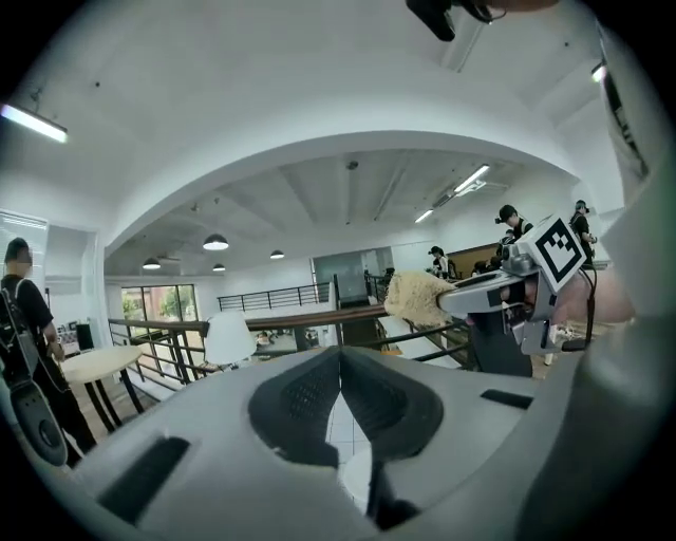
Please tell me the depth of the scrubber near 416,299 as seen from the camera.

0.19 m

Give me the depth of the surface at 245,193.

3.41 m

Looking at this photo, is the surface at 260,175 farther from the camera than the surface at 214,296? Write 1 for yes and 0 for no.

0

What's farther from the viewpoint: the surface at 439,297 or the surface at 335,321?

the surface at 335,321

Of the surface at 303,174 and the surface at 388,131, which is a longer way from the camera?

the surface at 303,174

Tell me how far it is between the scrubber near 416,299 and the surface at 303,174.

3.84 m

